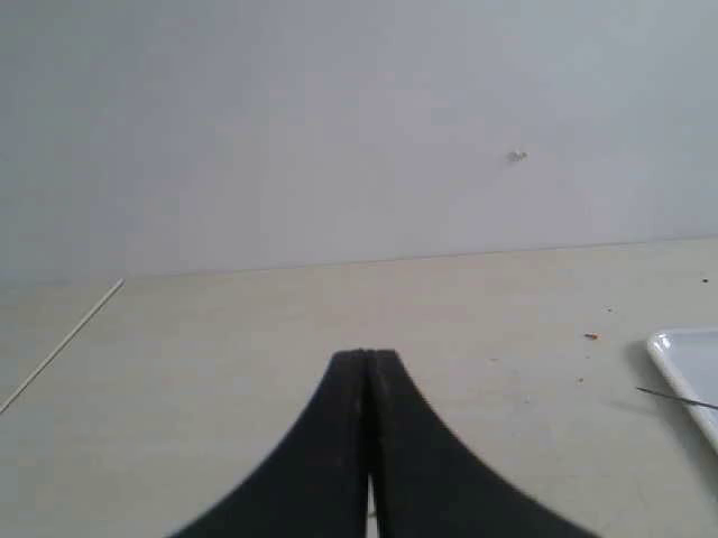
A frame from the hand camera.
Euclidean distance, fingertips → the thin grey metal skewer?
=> 15.4 inches.
